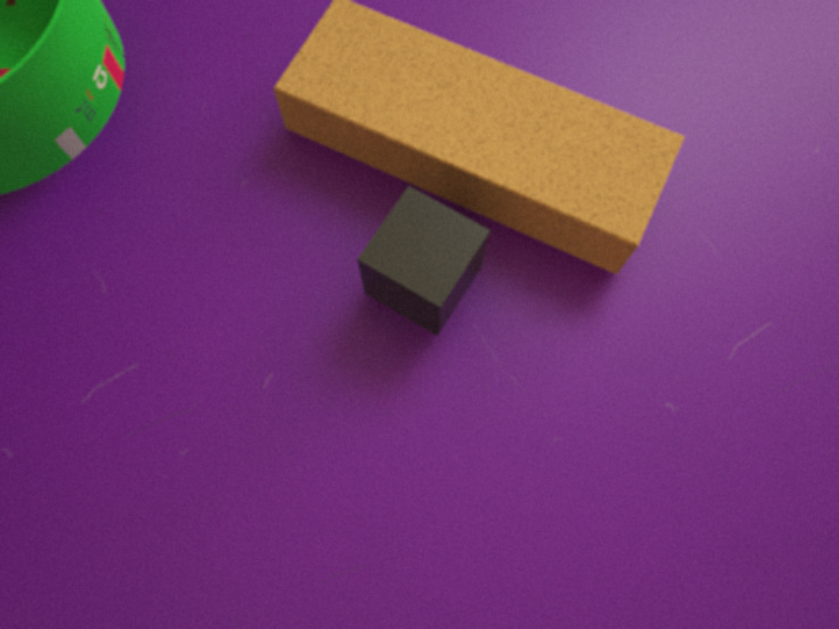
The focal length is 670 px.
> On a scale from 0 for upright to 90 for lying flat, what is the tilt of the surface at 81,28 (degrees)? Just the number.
1
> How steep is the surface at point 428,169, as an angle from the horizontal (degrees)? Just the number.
90
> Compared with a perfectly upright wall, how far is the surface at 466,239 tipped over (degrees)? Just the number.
90
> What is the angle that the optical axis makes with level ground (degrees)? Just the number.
71
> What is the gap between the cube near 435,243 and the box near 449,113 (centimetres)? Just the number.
2
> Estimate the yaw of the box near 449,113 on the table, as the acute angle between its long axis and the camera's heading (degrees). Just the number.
64
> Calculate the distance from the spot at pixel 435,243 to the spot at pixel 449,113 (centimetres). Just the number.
6
